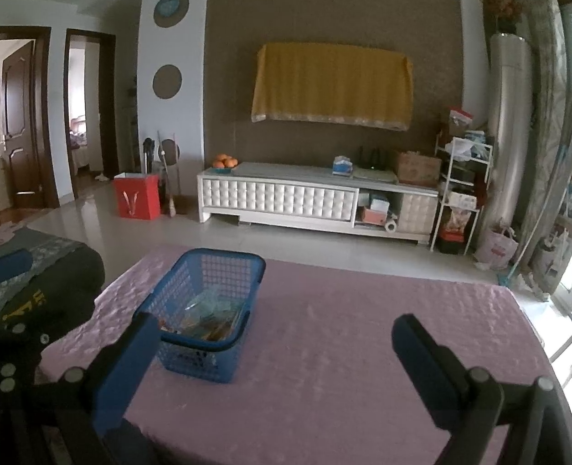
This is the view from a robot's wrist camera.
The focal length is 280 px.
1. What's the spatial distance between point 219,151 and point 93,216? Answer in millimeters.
1255 mm.
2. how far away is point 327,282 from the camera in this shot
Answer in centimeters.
68.6 cm.
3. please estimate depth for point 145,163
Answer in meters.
2.048 m.
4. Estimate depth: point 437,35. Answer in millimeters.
1446 mm.
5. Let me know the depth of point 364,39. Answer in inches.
62.2 in.
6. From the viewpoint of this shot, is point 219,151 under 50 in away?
No.
